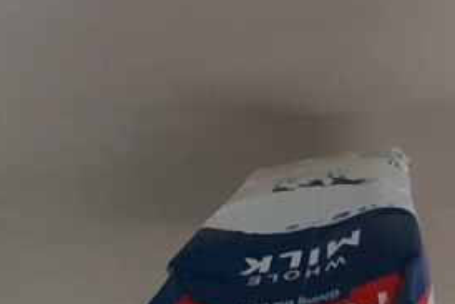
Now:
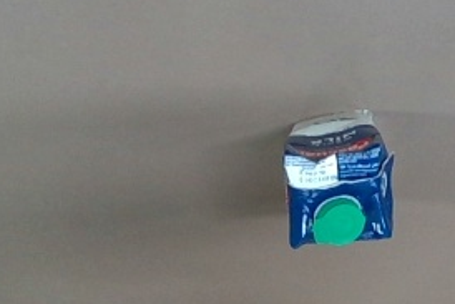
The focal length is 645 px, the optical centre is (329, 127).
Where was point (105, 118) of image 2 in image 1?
[144, 133]
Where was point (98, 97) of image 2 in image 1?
[130, 104]
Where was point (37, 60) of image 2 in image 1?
[34, 58]
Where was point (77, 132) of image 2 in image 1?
[107, 153]
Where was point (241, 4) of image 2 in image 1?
out of view
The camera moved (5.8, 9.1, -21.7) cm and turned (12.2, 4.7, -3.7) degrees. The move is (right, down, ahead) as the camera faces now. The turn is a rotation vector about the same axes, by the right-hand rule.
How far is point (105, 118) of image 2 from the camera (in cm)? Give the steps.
Match in image 1: (144, 133)
Lens distortion: small
Without the rotation = (144, 133) rotated by (-12.2, -4.7, 3.7) degrees = (75, 260)
Disparity in y = 260 − 118 = 142 px
Pixels from centre = 260 − 127 = 133 px
Depth = (focal length × move down − pixels from centre × move ahead) / disparity = (645 × 9.1 − 133 × (-21.7)) / 142 = (5869.5 − (-2886.1)) / 142 = 8755.6 / 142 = 61.7 cm
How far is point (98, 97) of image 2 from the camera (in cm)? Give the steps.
Match in image 1: (130, 104)
Lens distortion: small
Without the rotation = (130, 104) rotated by (-12.2, -4.7, 3.7) degrees = (65, 229)
Disparity in y = 229 − 97 = 132 px
Pixels from centre = 229 − 127 = 102 px
Depth = (focal length × move down − pixels from centre × move ahead) / disparity = (645 × 9.1 − 102 × (-21.7)) / 132 = (5869.5 − (-2213.4)) / 132 = 8082.9 / 132 = 61.2 cm
